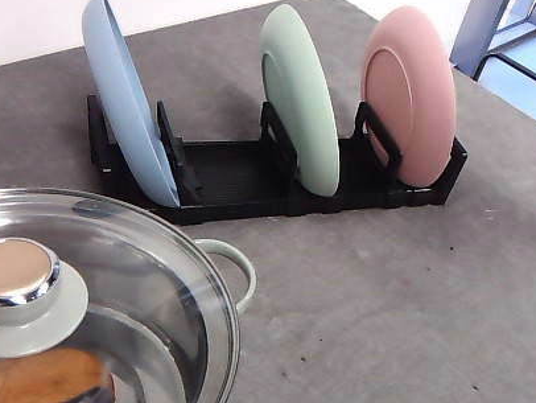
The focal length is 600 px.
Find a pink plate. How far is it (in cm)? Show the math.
Position in the image: (408, 83)
Opposite edges: (386, 15), (435, 180)
Size in pixels = √((435 - 386)² + (180 - 15)²) = 172 px
Real size ≈ 18.8 cm
Distance from the camera = focal length × real size / size in pixels = 600 × 18.8 / 172 = 65.6 cm
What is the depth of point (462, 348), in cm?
60.2
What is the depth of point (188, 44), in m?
0.893
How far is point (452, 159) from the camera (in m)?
0.714
